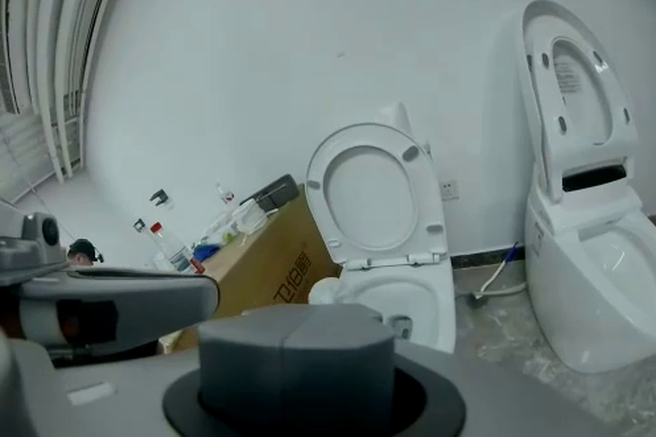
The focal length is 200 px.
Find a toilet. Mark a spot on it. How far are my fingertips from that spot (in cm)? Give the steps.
Where the fingertips would meet: at (301, 332), depth ≈ 10.7 cm
Toilet: at (397, 288), depth ≈ 60.1 cm
Forward = object depth − fingertip depth = 60.1 − 10.7 = 49.4 cm
Right of the fingertips ≈ 27.7 cm
Down from the fingertips ≈ 10.7 cm
Distance = √(forward² + right² + down²) = √(49.4² + 27.7² + 10.7²) = 57.6 cm
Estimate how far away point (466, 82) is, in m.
0.436
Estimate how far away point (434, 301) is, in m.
0.463
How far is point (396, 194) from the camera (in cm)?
47.4
